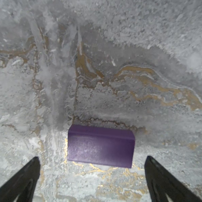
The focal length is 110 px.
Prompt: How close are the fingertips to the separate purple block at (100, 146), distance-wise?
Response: 0.6 in

